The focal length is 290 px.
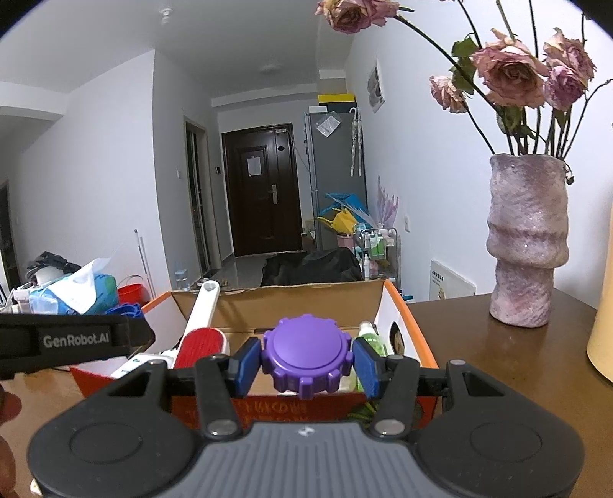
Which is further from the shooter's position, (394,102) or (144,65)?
(144,65)

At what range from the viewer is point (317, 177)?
107.15 inches

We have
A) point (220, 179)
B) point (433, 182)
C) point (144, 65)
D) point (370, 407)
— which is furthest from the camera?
point (220, 179)

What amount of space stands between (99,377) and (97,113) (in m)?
3.23

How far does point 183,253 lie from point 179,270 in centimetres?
22.2

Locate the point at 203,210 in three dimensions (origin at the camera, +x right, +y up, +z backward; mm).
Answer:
(-1437, 917, -3682)

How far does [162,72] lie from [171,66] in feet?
0.81

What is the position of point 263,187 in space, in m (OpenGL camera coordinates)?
(-0.708, 1.427, -4.388)

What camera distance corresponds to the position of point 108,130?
2063mm

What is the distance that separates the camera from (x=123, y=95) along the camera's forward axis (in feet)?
6.47

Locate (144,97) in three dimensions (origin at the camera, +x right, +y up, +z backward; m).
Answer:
(-1.571, 1.729, -2.013)

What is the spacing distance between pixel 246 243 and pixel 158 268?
7.374 ft

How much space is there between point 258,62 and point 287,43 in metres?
0.58

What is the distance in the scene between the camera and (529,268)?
0.981ft

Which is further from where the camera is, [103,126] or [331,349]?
[103,126]

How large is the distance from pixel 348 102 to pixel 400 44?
1.55 m

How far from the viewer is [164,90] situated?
223.9 centimetres

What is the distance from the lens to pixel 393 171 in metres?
1.79

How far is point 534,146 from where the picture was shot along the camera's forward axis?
25.2 cm

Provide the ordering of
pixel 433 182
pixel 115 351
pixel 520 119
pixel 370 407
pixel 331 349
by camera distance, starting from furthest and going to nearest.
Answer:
pixel 433 182
pixel 520 119
pixel 370 407
pixel 331 349
pixel 115 351

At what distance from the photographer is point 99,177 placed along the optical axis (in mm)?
2183

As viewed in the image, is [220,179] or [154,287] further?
[220,179]

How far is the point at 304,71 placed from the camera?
3198 mm
